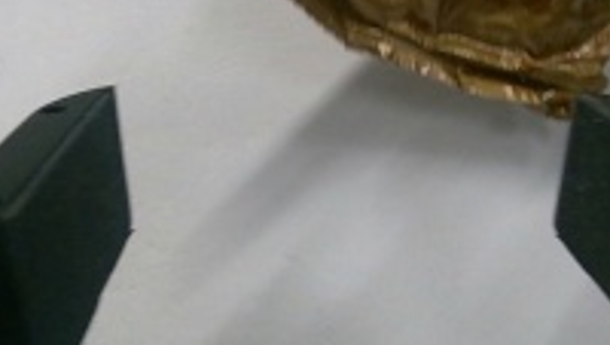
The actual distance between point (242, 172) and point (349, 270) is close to 36 mm.
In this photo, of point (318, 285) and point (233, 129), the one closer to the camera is point (318, 285).
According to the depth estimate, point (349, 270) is 147 mm from the camera.
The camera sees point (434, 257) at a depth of 149 mm.
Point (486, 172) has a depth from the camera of 162 mm.
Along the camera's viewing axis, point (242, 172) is 162 mm out.
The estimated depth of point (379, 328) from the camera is 140 mm.
